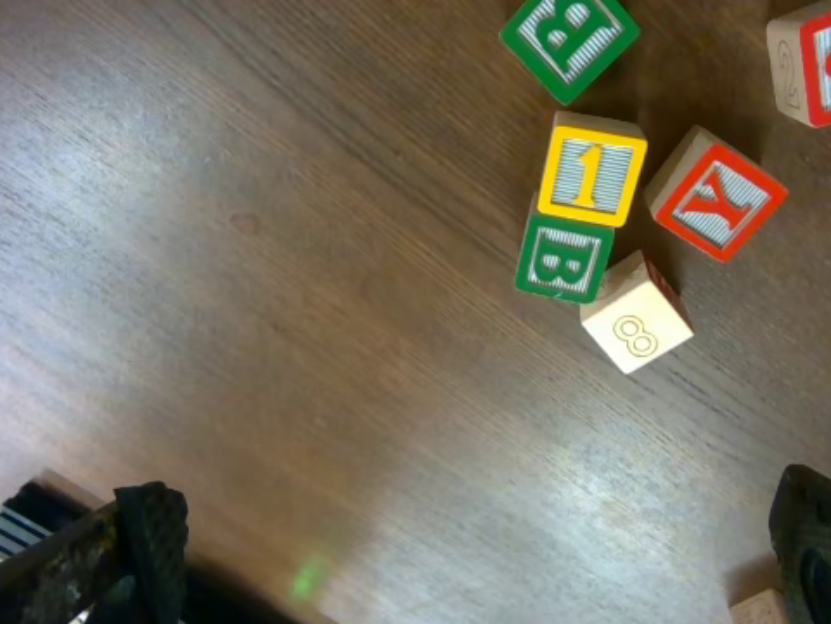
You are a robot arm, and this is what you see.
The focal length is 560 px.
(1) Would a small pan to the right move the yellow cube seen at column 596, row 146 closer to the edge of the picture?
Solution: no
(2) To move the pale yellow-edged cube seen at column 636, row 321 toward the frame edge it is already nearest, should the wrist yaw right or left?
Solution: left
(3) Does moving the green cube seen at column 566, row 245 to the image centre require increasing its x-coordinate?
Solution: no
